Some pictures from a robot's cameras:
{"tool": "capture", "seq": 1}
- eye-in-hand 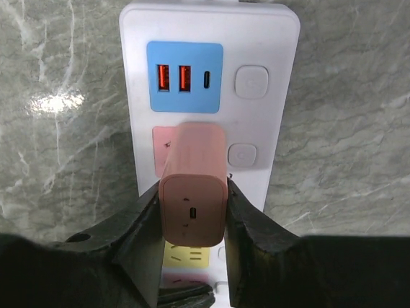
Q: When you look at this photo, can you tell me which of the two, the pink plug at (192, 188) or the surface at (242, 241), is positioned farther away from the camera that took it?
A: the pink plug at (192, 188)
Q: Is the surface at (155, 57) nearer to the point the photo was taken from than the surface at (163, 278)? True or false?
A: true
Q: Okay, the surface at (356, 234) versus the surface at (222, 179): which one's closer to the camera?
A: the surface at (222, 179)
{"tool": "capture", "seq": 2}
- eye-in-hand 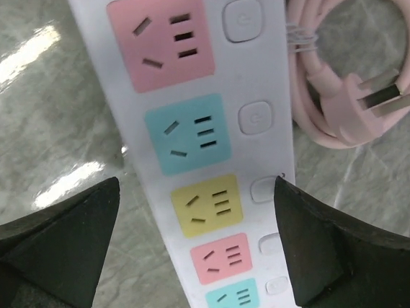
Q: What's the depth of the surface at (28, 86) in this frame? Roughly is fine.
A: 133 mm
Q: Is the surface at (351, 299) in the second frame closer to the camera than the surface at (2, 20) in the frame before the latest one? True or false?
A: true
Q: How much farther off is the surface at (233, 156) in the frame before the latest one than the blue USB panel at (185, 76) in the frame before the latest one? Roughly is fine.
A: 23 mm
